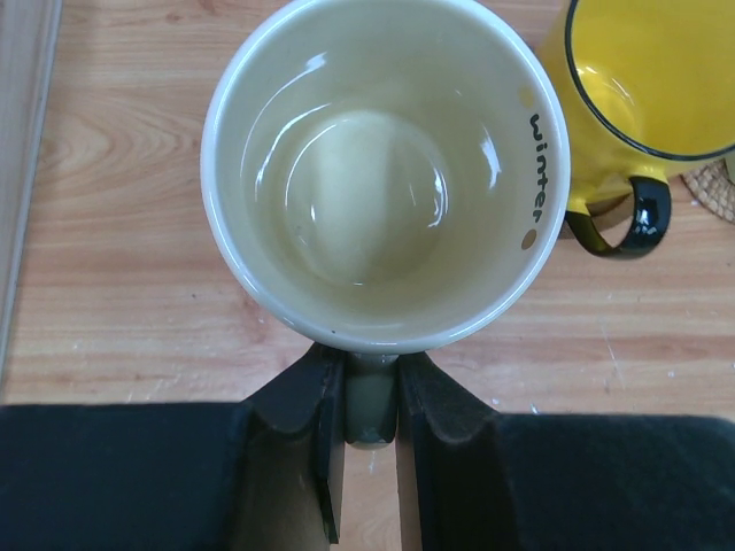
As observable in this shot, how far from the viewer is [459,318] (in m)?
0.095

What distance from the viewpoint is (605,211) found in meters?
0.246

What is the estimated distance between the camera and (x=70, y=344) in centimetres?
23.2

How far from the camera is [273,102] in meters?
0.107

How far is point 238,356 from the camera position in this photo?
0.238 metres

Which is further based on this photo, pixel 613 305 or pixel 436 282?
pixel 613 305

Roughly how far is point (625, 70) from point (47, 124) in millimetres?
309

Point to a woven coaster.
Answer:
[720,189]

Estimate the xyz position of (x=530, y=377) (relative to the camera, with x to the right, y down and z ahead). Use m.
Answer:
(0.086, 0.054, 0.247)

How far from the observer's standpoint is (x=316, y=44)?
0.103m

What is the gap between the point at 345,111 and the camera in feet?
0.408

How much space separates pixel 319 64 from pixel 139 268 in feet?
0.580

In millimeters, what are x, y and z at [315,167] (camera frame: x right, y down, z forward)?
(-17, -32, 128)

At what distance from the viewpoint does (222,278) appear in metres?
0.240

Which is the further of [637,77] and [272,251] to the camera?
[637,77]

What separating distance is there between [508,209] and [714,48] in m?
0.158

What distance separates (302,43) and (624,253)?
0.148 meters

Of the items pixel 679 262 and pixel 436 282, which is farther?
pixel 679 262
